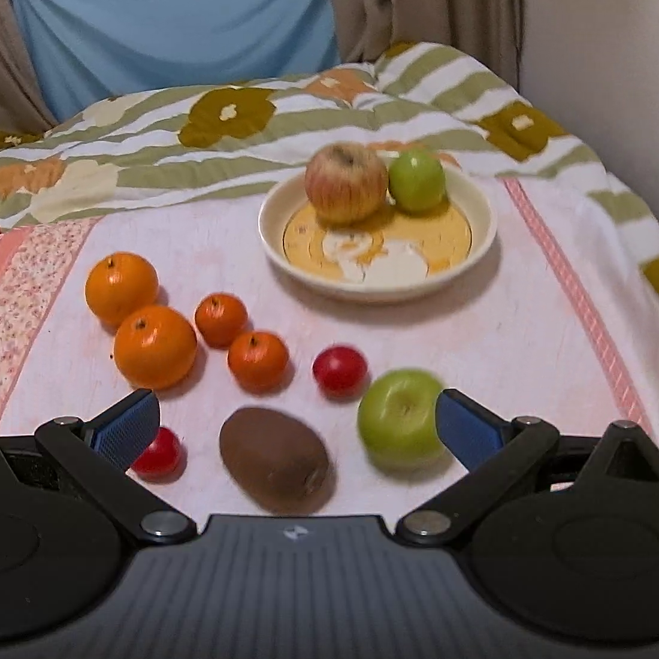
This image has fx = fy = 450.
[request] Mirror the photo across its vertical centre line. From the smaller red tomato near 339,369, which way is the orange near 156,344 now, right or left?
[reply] Right.
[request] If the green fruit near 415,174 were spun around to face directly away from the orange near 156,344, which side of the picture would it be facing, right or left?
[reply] Right.
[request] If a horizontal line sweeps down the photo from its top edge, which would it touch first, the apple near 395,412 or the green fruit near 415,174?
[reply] The green fruit.
